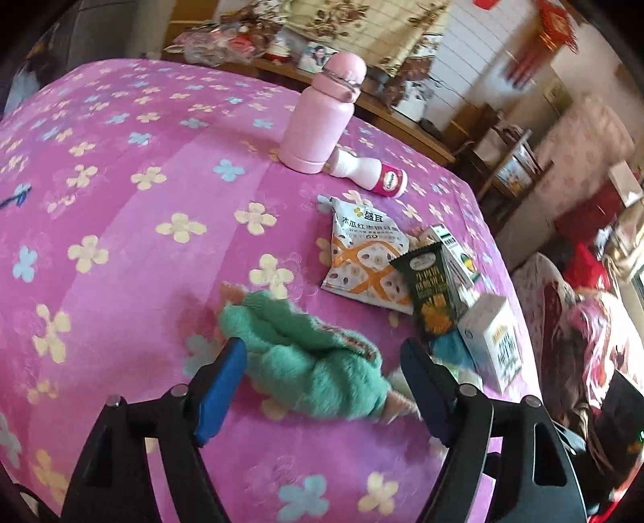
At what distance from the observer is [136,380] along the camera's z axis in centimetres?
11.2

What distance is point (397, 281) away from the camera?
0.222 m

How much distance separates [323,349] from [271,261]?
0.098 meters

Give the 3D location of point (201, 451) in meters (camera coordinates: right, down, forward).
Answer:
(-0.072, 0.105, 0.108)

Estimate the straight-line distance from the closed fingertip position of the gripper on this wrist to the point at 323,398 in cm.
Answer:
3.3

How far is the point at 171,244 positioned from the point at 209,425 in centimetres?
15.6

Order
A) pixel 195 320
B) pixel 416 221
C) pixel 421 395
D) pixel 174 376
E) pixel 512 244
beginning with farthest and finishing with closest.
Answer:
pixel 512 244, pixel 416 221, pixel 195 320, pixel 174 376, pixel 421 395

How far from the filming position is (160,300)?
0.485 ft

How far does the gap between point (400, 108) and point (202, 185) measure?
1.566 m

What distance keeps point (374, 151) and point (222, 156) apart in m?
0.340

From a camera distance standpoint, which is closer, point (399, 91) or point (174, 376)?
point (174, 376)

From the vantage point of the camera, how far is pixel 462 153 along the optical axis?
1.364m

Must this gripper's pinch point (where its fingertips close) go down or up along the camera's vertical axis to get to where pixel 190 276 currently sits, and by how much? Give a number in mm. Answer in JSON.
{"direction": "up", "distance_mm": 34}

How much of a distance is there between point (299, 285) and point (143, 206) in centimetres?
16.5

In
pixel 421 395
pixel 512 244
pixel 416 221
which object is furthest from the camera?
pixel 512 244

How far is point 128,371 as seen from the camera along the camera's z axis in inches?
4.43

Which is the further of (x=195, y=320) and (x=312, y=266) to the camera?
(x=312, y=266)

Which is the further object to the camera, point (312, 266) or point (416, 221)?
point (416, 221)

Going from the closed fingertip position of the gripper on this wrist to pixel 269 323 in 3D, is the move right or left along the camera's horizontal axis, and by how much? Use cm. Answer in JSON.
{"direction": "left", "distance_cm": 3.1}

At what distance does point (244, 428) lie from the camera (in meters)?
0.128

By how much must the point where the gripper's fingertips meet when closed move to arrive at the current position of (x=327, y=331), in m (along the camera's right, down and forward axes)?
(0.004, -0.003, 0.007)

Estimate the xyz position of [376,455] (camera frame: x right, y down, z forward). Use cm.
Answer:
(4.2, 13.6, 14.8)

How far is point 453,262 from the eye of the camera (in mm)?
304

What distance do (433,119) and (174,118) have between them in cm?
168.1

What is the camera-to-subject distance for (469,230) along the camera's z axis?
1.544ft

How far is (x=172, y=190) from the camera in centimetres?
20.2

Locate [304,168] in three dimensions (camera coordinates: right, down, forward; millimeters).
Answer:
(-21, -138, 295)
